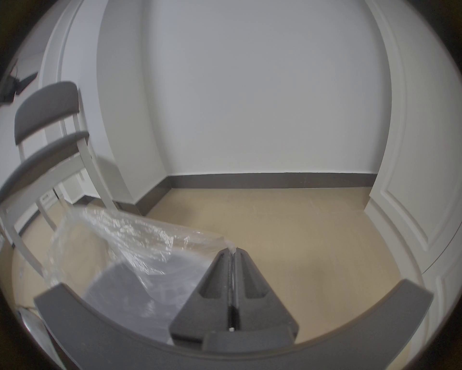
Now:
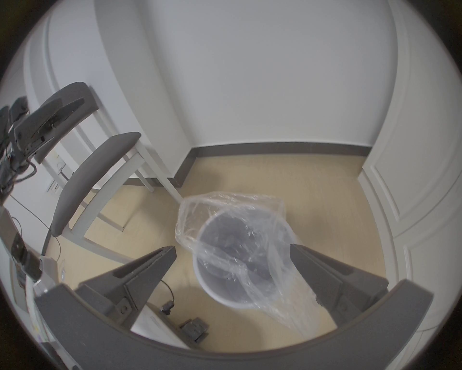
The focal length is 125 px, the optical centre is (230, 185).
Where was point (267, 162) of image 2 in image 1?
[251, 197]
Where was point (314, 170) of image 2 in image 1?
[311, 206]
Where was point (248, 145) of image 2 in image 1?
[229, 177]
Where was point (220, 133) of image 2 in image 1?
[198, 161]
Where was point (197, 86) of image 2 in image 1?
[178, 106]
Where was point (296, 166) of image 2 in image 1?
[287, 202]
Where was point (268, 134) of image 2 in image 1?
[253, 164]
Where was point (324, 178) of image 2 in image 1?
[324, 215]
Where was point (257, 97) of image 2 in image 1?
[240, 119]
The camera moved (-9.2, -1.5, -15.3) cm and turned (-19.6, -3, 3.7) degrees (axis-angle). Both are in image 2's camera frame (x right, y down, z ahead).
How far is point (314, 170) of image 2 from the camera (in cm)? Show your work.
Same point in image 1: (311, 206)
Lens distortion: too large to triangulate
Depth by eye ≈ 63.0 cm
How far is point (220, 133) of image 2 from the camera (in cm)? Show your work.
Same point in image 1: (198, 161)
Lens distortion: small
Corrected for the turn = (198, 161) rotated by (19.6, 3, -3.7) degrees = (198, 115)
Shift in x = 198 - 220 = -22 px
Pixels from centre = 198 - 230 = -32 px
Depth = (focal length × move right - pixels from centre × move ahead) / shift = (125 × (-9.2) - (-32) × (-15.3)) / (-22) = (-1150 - 489.6) / (-22) = -1639.6 / (-22) = 74.5 cm
